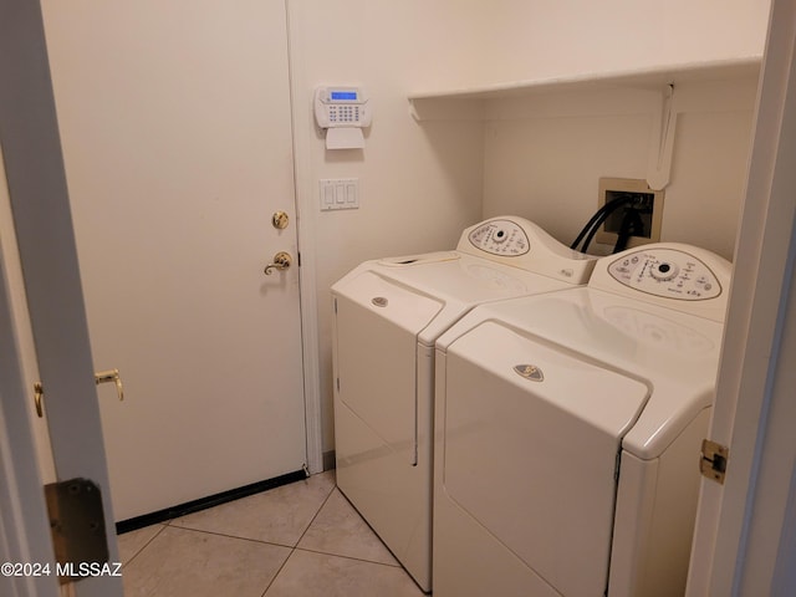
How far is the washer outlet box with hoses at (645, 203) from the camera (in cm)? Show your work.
Opposite edges: (597, 203), (664, 203)
Real span ~ 22.9 cm
Apparent span = 664 - 597 = 67 px
Focal length ~ 590 px
Depth = focal length * real span / apparent span = 590 * 22.9 / 67 = 201.7 cm
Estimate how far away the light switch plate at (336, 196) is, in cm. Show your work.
Opposite edges: (319, 194), (358, 194)
Real span ~ 15.6 cm
Apparent span = 358 - 319 = 39 px
Depth = focal length * real span / apparent span = 590 * 15.6 / 39 = 236.0 cm
